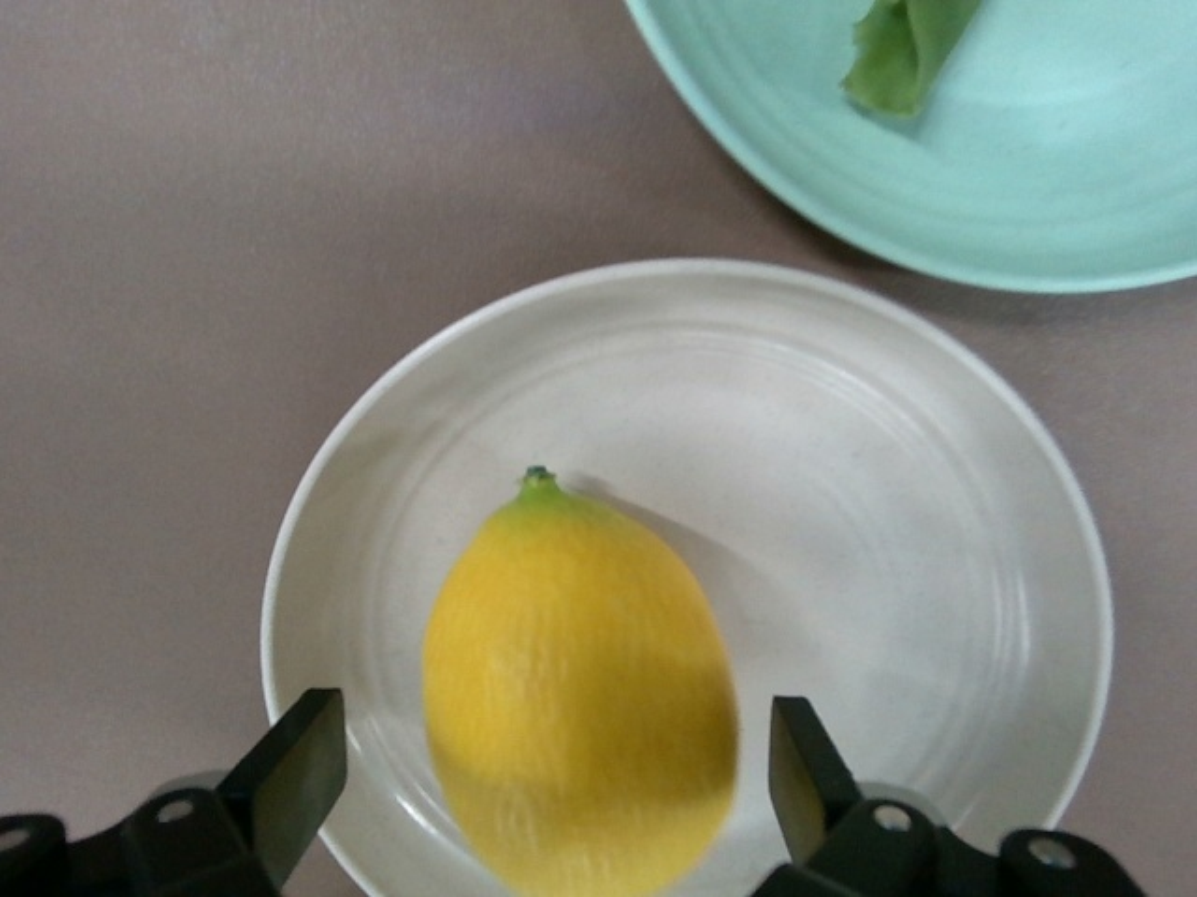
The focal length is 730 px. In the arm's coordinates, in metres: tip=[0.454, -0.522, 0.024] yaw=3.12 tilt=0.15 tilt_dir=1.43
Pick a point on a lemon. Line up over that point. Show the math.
Lemon: at (582, 692)
Where the gripper would land: (558, 730)
Error right in the image ≈ 0.007 m
Error up in the image ≈ 0.024 m
Image right, in the arm's axes = (cos(yaw), sin(yaw)) = (cos(3.12), sin(3.12)) = (-1.000, 0.022)
Image up, in the arm's axes = (-sin(yaw), cos(yaw)) = (-0.022, -1.000)
Move = error right * image right + error up * image up = 0.007 * (-1.000, 0.022) + 0.024 * (-0.022, -1.000) = (-0.008, -0.024) m
Goal = tip + move = (0.454, -0.522) + (-0.008, -0.024) = (0.446, -0.546) m
Length of the move = sqrt((-0.008)^2 + (-0.024)^2) = 0.025 m
Lined up to begin with (within 0.02 m)? 0.025 >= 0.02, so no
